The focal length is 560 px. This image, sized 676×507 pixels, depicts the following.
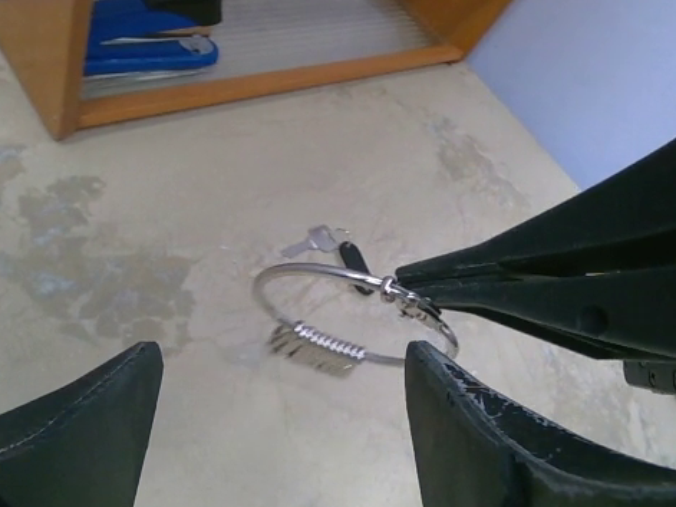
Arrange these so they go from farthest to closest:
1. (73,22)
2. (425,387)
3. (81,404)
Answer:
(73,22) → (425,387) → (81,404)

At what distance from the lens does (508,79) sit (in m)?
0.715

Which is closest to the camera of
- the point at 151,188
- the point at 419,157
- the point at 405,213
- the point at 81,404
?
the point at 81,404

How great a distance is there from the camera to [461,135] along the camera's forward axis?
0.627 meters

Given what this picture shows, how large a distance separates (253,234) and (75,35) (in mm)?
180

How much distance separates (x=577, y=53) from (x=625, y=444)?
42.8 cm

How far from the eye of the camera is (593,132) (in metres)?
0.677

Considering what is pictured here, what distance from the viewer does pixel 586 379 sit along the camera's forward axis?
0.515 m

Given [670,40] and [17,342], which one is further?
[670,40]

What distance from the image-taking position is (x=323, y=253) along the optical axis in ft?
1.471

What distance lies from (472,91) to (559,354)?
0.338 meters

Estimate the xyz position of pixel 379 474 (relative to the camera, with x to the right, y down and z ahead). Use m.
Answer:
(0.028, 0.148, 0.373)

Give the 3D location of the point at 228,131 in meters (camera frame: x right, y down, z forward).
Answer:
(-0.092, -0.103, 0.468)

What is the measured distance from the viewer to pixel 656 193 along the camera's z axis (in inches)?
5.12

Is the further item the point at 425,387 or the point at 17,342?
the point at 17,342

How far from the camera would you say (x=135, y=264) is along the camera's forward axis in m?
0.367

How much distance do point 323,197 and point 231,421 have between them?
8.32 inches

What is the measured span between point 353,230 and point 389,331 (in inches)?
3.63

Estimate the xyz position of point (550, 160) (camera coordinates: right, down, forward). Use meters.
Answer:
(0.257, -0.113, 0.689)

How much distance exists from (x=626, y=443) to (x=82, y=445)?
52.1cm

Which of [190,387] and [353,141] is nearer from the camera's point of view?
[190,387]

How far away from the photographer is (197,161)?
1.430 feet

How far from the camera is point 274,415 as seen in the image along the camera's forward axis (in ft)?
1.179
